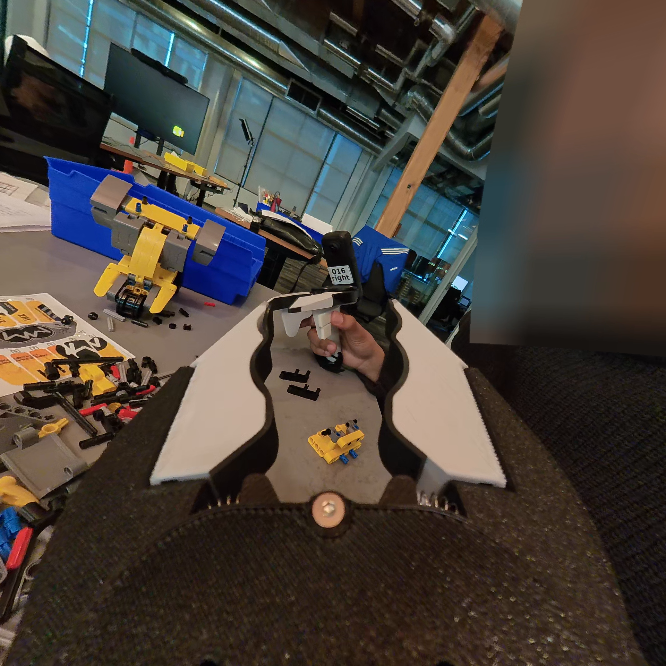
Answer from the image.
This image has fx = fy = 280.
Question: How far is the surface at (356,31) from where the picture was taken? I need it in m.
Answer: 3.32 m

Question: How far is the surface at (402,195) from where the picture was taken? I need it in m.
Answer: 2.69 m

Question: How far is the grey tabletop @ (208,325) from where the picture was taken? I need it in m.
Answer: 0.39 m

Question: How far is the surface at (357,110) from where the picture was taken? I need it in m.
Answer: 4.56 m

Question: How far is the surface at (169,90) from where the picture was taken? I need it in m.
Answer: 4.71 m

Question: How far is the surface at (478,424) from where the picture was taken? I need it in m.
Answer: 0.07 m

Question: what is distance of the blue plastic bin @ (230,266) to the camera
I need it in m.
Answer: 0.44 m

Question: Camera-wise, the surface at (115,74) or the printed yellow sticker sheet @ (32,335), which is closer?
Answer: the printed yellow sticker sheet @ (32,335)

